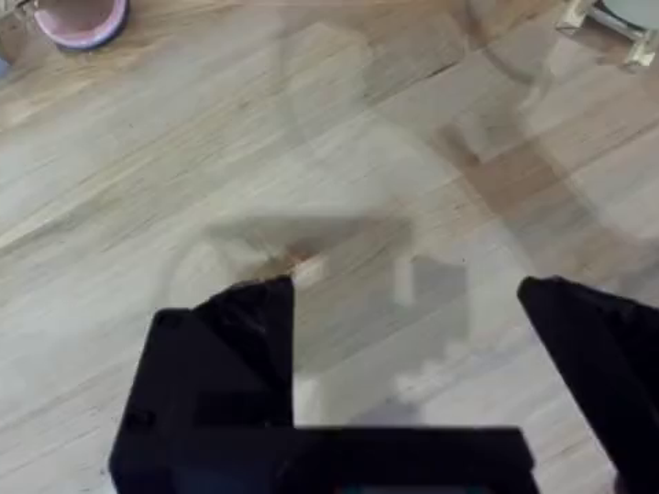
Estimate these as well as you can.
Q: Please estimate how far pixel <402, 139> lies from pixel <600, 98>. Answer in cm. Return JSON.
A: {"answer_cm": 17.8}
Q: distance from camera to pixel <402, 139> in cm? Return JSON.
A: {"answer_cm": 44.5}
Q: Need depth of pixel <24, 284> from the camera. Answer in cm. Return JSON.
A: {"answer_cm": 41.6}
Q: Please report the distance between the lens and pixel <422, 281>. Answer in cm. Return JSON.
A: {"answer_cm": 43.9}
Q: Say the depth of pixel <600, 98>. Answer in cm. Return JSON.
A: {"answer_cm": 45.9}
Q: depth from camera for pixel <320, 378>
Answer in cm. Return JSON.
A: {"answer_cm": 42.9}
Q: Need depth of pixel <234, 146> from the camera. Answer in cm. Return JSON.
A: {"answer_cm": 43.5}
